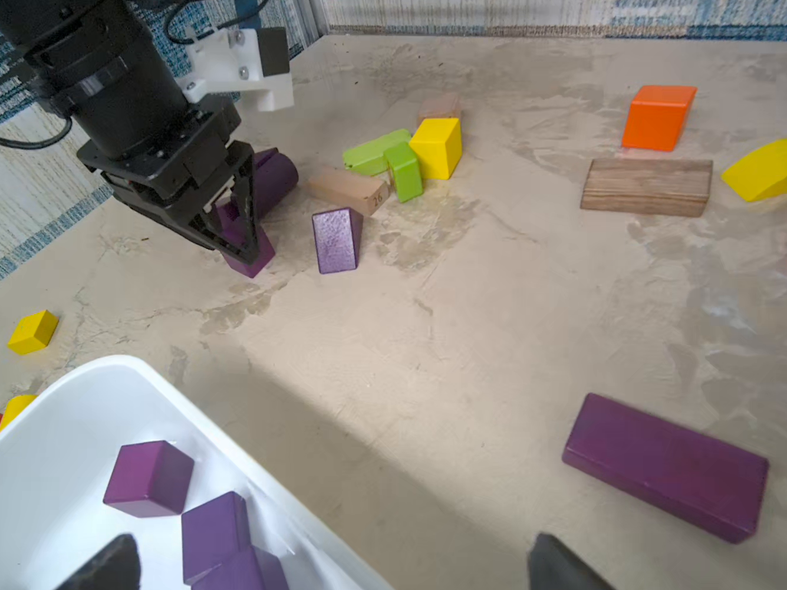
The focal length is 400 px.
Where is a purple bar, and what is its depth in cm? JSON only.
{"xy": [214, 525], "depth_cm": 19.2}
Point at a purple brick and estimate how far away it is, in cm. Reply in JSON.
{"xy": [678, 468], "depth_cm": 15.0}
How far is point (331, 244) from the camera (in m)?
0.288
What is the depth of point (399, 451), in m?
0.203
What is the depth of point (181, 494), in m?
0.219
